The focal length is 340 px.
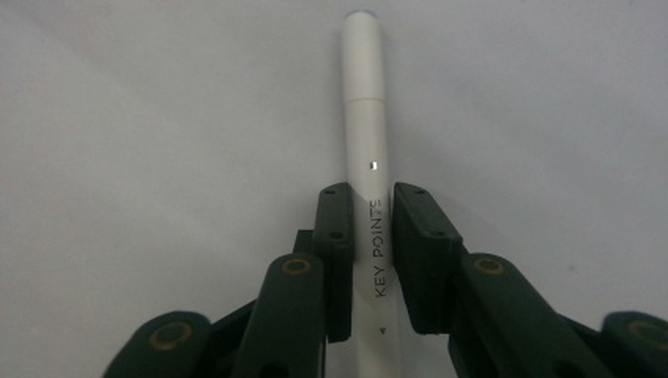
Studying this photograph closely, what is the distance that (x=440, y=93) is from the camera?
0.379ft

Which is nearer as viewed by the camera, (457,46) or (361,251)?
(361,251)

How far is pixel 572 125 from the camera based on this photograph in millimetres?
118

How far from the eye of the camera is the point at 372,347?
0.083m

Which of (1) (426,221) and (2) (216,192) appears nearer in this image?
(1) (426,221)

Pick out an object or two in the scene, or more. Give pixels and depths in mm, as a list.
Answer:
- white pen (364, 101): 102 mm

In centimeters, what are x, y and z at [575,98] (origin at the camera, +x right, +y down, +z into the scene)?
(8.4, -3.1, 11.8)

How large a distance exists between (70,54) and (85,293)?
76mm

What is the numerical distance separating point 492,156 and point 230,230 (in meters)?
0.090

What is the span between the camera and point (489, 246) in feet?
0.373

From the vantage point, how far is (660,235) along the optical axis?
0.386 ft

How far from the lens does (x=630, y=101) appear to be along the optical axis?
120 mm

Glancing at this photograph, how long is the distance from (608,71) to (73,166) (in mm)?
182

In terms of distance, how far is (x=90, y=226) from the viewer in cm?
10.6

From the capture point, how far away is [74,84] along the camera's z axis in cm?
10.8

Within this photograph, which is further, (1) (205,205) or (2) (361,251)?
(1) (205,205)

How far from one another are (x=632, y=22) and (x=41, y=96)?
201mm

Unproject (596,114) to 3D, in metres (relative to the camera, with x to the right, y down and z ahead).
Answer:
(0.092, -0.026, 0.119)
